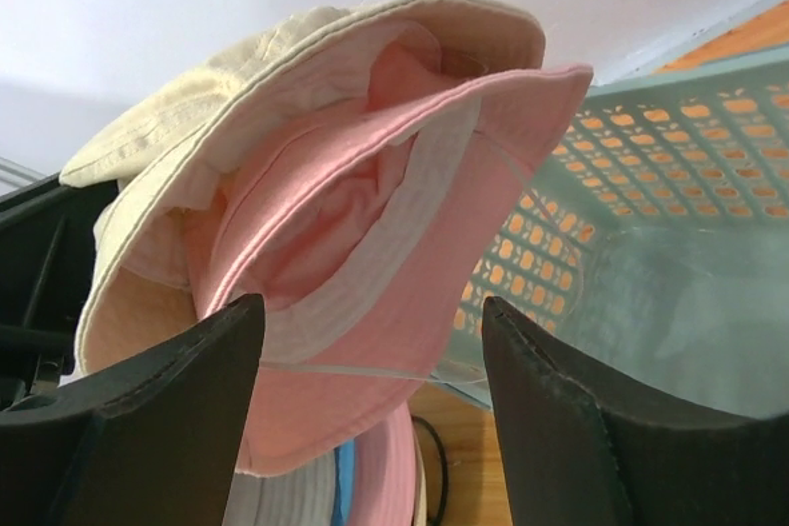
Estimate how far the basket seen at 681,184 sits to the left or right of the gripper tips.
1: right by 204 mm 2: left by 204 mm
1

Is the pink hat seen at 385,485 less than 700 mm away from the gripper tips or not?
1: No 2: Yes
2

Need depth of the basket from the camera.
1: 354 mm 2: 252 mm
1

